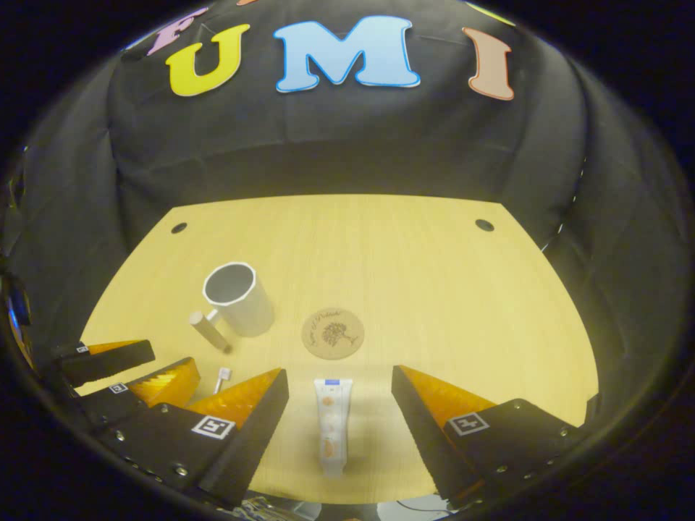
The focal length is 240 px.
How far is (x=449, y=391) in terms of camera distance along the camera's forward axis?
0.10 metres

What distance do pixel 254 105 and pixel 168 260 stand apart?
20.69 inches

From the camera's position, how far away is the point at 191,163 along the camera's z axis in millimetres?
573

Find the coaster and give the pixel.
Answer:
(331, 333)

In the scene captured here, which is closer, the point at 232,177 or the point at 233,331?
the point at 233,331

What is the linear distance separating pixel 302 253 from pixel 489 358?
0.41 metres

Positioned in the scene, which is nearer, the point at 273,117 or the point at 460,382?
the point at 460,382

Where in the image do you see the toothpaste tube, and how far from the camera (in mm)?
[331, 423], 216 mm

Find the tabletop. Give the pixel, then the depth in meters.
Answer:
[398,261], 0.451 meters

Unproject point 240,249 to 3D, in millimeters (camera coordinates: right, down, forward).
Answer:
(-248, -31, 503)

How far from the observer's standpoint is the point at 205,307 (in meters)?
0.37

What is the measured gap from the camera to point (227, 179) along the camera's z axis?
24.91 inches

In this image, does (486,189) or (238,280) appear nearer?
(238,280)

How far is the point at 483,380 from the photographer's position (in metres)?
0.25

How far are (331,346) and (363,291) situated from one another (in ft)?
0.42

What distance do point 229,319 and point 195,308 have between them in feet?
0.53

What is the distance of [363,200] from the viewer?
65.6 centimetres

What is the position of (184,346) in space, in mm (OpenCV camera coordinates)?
(-280, 167, 302)

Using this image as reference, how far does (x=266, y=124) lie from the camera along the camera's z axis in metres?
0.51

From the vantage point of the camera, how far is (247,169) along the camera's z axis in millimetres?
610
